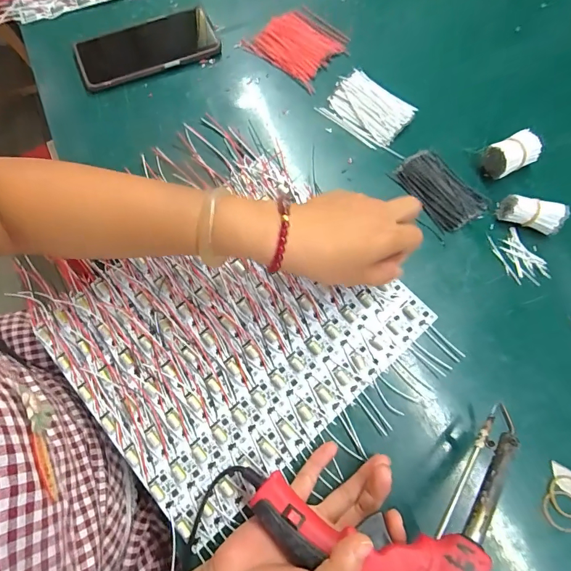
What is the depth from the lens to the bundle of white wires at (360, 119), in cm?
43.8
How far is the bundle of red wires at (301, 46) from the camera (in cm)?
47.3
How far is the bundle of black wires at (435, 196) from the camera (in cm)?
40.3
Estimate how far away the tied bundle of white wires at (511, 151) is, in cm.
40.0
